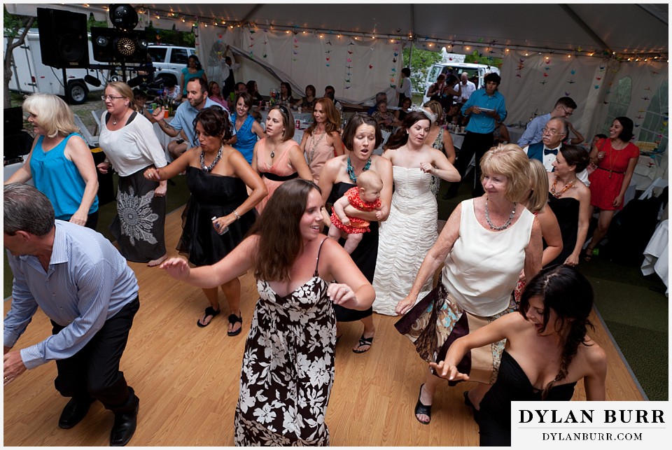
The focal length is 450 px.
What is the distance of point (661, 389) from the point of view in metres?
3.14

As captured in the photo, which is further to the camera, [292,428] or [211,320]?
[211,320]

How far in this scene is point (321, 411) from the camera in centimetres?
197

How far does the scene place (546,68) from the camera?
9.32 meters

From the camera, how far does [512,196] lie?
221 centimetres

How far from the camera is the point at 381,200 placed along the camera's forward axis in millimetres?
3137

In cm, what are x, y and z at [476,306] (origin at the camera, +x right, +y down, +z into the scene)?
(75, 44, 240)

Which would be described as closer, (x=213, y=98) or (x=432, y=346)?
(x=432, y=346)

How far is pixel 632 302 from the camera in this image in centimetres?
439

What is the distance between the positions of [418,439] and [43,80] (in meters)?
9.37

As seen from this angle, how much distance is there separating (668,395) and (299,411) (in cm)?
272

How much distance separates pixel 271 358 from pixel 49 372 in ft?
5.84

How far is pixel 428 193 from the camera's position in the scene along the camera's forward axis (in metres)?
3.78

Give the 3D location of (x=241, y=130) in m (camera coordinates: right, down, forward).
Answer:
(-1.03, -1.02, 4.84)

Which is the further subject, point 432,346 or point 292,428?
point 432,346

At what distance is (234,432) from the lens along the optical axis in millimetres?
2238

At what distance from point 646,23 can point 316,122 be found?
227 inches

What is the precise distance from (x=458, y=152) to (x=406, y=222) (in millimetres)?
4569

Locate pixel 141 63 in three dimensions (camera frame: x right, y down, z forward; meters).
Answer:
(-2.88, -2.40, 6.63)

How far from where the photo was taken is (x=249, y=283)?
167 inches

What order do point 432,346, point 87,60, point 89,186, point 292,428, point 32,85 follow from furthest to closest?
point 32,85 > point 87,60 > point 89,186 > point 432,346 > point 292,428

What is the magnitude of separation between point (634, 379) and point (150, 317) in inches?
142

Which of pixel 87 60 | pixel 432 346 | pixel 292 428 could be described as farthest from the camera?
pixel 87 60
